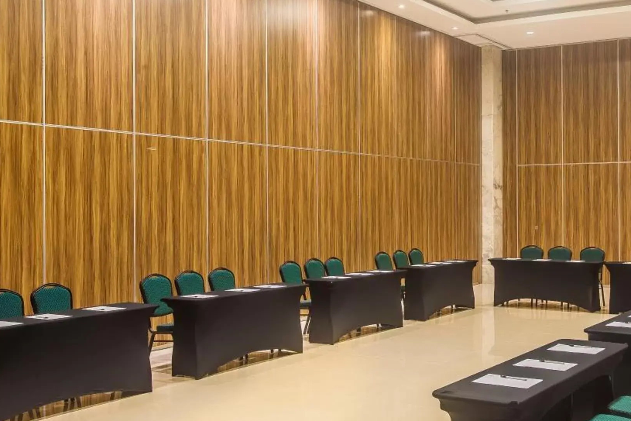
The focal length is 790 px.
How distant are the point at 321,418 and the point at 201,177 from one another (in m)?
4.53

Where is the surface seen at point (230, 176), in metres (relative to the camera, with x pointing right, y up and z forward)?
(-1.06, 0.44, 10.22)

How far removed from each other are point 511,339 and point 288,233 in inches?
138

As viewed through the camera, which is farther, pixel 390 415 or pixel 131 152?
pixel 131 152

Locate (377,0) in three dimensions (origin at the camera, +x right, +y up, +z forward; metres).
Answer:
(0.98, 3.32, 12.46)

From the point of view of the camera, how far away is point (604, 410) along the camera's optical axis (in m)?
4.52

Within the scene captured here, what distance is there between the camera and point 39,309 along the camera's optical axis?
7081 mm

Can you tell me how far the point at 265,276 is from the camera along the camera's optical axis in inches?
422

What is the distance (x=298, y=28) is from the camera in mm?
11346

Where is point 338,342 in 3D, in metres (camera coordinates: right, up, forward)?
(0.27, -1.54, 9.34)

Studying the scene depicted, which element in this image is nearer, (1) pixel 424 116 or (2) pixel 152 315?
(2) pixel 152 315

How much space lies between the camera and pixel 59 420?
625 centimetres

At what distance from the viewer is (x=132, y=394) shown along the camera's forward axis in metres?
7.00

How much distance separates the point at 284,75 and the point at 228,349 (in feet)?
15.2

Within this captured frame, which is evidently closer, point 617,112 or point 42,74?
point 42,74

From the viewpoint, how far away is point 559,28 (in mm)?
13889

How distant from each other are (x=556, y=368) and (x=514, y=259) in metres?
8.22

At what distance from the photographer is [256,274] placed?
10.6 meters

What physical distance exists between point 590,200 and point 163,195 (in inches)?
360

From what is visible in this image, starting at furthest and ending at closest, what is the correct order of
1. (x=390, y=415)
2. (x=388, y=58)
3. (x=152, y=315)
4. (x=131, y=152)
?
(x=388, y=58) → (x=131, y=152) → (x=152, y=315) → (x=390, y=415)

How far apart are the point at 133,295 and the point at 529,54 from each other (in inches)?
406

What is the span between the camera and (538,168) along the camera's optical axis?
15.8m

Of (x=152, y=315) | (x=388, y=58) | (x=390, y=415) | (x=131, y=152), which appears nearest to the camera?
(x=390, y=415)
